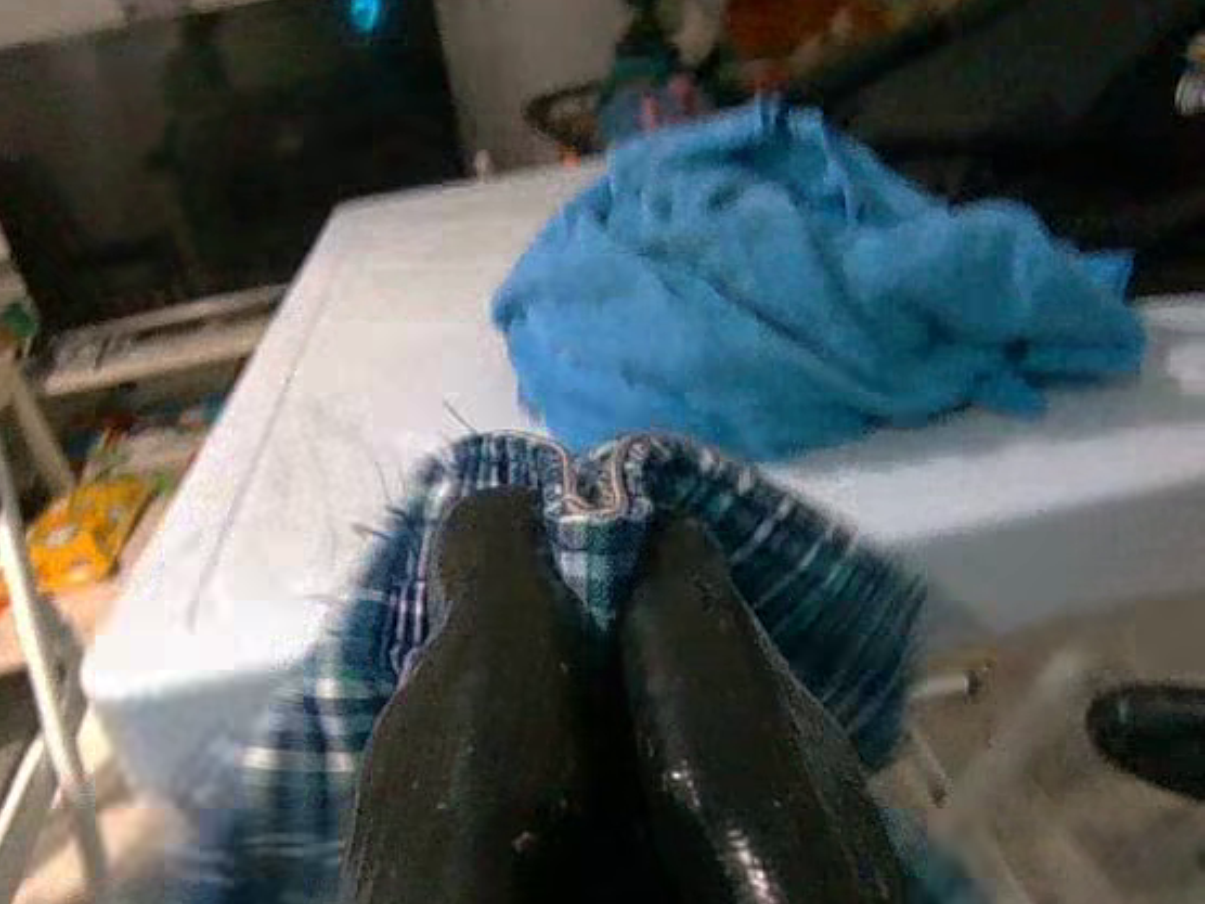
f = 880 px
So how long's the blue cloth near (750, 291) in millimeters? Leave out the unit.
202

